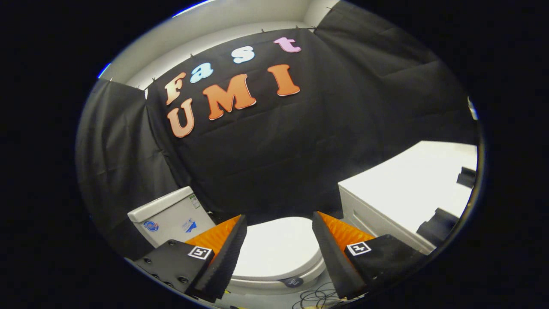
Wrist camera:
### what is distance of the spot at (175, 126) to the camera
approximately 109.3 centimetres

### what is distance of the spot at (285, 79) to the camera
approximately 95.4 centimetres

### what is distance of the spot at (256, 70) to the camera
approximately 94.0 centimetres

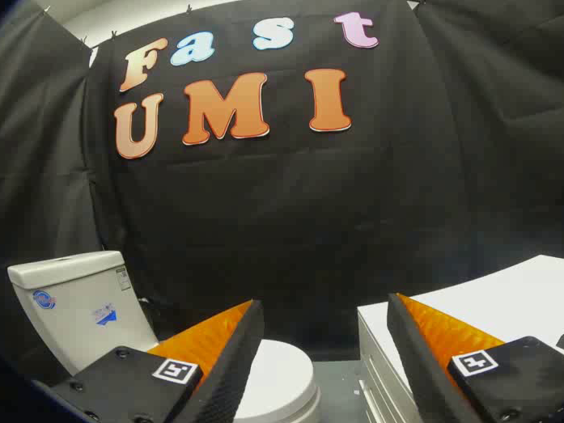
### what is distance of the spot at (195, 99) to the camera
approximately 114.0 centimetres

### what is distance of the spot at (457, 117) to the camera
approximately 91.8 centimetres

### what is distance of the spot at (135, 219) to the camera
approximately 132.7 centimetres

